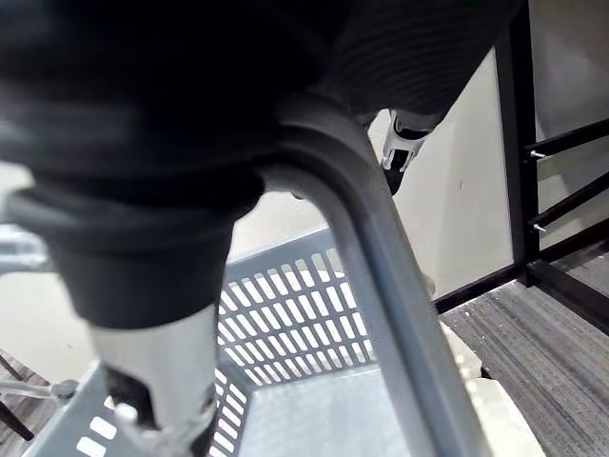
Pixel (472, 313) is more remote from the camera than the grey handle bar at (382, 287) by 64.8 cm.
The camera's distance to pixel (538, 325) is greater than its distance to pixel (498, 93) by 9.3 cm.
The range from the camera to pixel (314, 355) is 32.9 cm.
